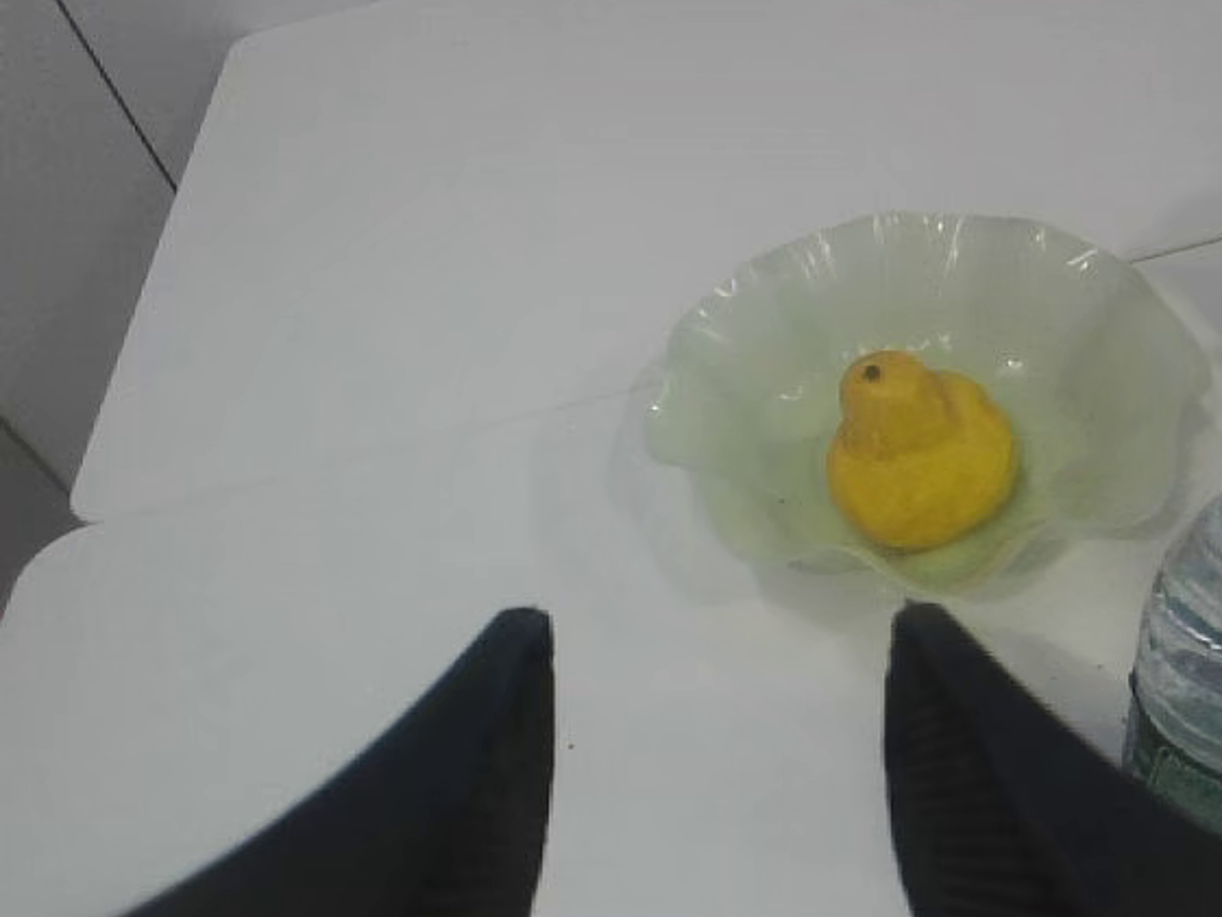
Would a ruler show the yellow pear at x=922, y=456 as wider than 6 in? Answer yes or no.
No.

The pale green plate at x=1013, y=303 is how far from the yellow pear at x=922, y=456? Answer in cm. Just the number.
13.0

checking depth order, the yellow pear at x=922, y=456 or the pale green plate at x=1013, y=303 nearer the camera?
yellow pear

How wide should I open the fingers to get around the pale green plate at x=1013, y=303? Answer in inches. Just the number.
8.3

